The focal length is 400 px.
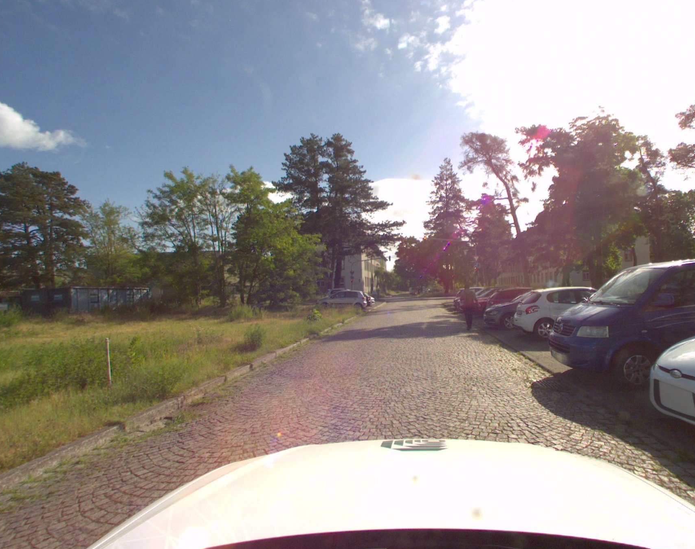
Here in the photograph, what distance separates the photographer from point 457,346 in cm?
985

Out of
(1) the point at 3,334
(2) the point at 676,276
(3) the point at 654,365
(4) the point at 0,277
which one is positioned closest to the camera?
(3) the point at 654,365

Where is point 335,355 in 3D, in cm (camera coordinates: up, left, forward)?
(-190, 21, 938)

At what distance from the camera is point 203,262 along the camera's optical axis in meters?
32.2

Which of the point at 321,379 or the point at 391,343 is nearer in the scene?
the point at 321,379

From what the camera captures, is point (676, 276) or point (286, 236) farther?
point (286, 236)

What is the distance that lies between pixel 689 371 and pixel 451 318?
15990 mm

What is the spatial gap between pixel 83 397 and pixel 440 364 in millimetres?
5640

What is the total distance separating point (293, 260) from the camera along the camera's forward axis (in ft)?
94.4

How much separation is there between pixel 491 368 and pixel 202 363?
18.5 feet

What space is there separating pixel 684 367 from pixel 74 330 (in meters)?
21.0

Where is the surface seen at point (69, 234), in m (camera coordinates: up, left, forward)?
(4.93, 34.59, 56.90)

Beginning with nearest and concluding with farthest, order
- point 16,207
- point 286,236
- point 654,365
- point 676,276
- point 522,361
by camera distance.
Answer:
point 654,365 → point 676,276 → point 522,361 → point 286,236 → point 16,207

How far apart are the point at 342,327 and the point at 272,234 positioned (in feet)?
47.2

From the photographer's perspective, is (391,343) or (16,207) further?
(16,207)

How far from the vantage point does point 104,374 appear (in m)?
6.77

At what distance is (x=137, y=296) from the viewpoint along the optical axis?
28.8 meters

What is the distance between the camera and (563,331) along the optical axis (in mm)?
6117

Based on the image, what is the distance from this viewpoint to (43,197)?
58.4 m

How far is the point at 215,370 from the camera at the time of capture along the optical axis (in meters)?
7.76

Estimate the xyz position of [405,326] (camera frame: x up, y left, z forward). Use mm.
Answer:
(-2042, -2396, 15485)

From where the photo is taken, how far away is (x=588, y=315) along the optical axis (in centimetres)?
568

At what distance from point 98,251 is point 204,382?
55.6m
